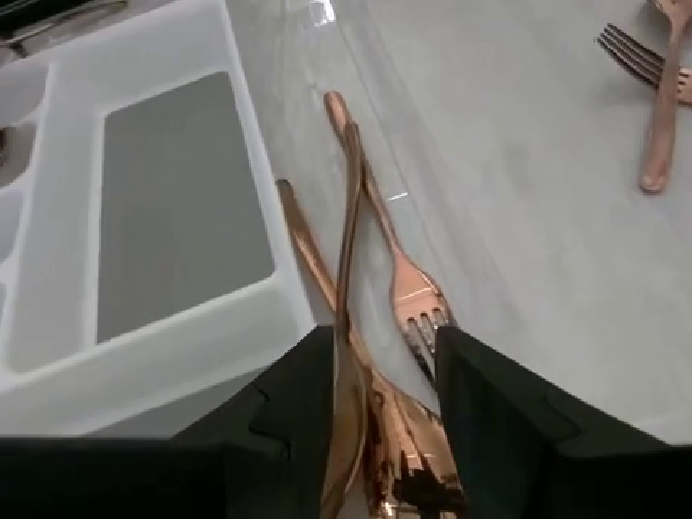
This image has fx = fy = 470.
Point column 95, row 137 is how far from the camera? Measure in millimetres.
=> Approx. 318 mm.
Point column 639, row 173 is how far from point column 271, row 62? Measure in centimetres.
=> Approx. 24.3 cm.
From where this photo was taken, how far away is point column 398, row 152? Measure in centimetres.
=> Approx. 25.4 cm.
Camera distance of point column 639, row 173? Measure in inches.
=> Approx. 8.3 in.
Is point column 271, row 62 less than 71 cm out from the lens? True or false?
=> True.
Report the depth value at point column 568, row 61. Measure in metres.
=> Approx. 0.261 m.
